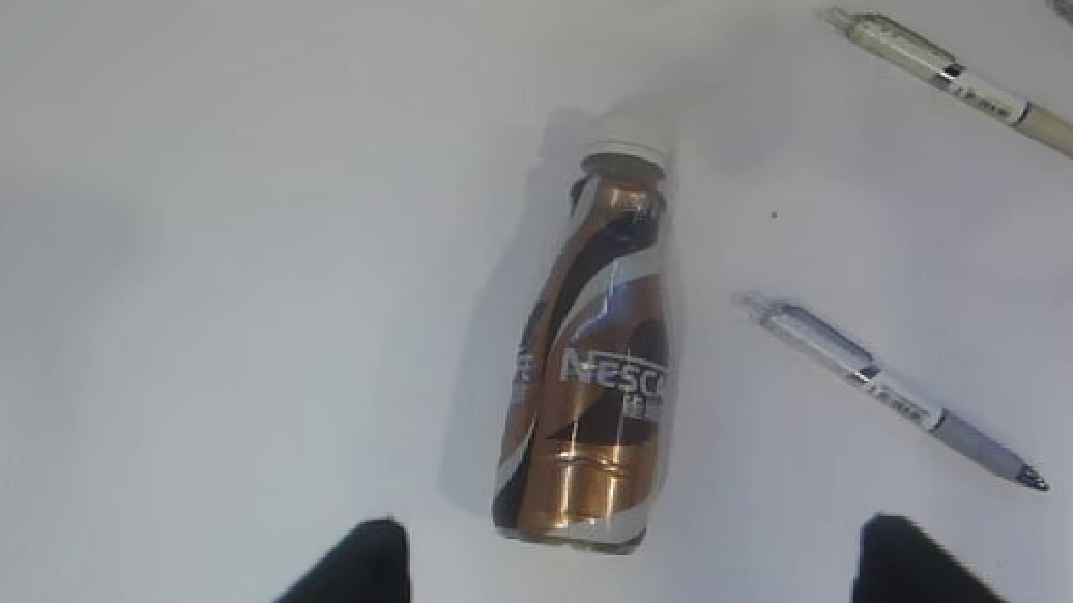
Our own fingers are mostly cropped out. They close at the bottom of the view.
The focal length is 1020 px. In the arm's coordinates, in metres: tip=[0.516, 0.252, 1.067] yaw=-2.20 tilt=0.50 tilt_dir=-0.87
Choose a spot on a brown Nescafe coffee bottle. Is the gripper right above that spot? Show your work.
Brown Nescafe coffee bottle: at (578, 469)
Spot straight below the gripper: (536, 492)
Error right in the image ≈ 0.016 m
Error up in the image ≈ 0.008 m
Image right, in the arm's axes = (cos(yaw), sin(yaw)) = (cos(-2.20), sin(-2.20)) = (-0.589, -0.808)
Image up, in the arm's axes = (-sin(yaw), cos(yaw)) = (0.808, -0.589)
Move = error right · image right + error up · image up = 0.016 · (-0.589, -0.808) + 0.008 · (0.808, -0.589) = (-0.003, -0.018) m
New position = tip + move = (0.516, 0.252) + (-0.003, -0.018) = (0.513, 0.234) m
Length of the move = √((-0.003)² + (-0.018)²) = 0.018 m
Lined up (within 0.02 m)? 0.018 < 0.02, so yes
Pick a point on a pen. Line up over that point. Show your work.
Pen: at (813, 336)
Spot straight below the gripper: (536, 492)
Error right in the image ≈ 0.115 m
Error up in the image ≈ 0.061 m
Image right, in the arm's axes = (cos(yaw), sin(yaw)) = (cos(-2.20), sin(-2.20)) = (-0.589, -0.808)
Image up, in the arm's axes = (-sin(yaw), cos(yaw)) = (0.808, -0.589)
Move = error right · image right + error up · image up = 0.115 · (-0.589, -0.808) + 0.061 · (0.808, -0.589) = (-0.018, -0.129) m
New position = tip + move = (0.516, 0.252) + (-0.018, -0.129) = (0.498, 0.123) m
Length of the move = √((-0.018)² + (-0.129)²) = 0.130 m
Already lined up (within 0.02 m)? 0.130 ≥ 0.02, so no
